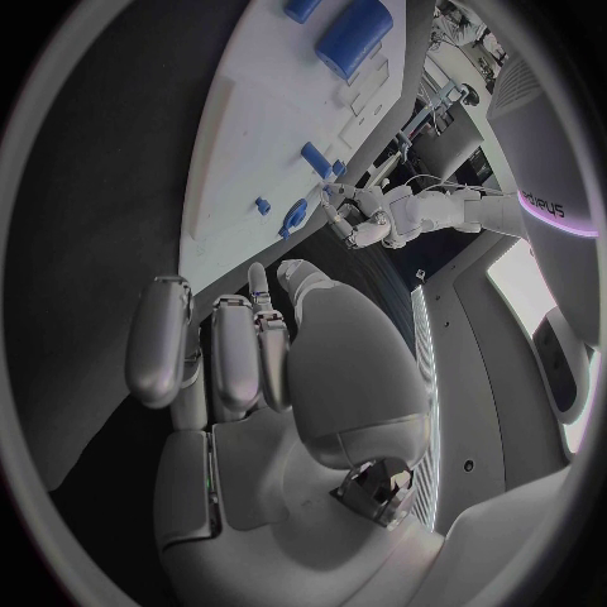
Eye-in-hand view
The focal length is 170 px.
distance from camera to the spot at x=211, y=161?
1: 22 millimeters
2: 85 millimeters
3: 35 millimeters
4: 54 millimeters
2

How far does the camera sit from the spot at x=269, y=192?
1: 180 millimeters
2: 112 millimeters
1

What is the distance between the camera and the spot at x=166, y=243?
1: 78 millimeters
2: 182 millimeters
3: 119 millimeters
3

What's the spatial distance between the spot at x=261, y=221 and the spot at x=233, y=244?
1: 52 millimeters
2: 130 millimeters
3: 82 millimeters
1

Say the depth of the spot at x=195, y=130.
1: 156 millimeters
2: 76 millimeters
2

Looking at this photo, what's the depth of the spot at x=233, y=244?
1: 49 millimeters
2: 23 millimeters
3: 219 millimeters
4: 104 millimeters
3

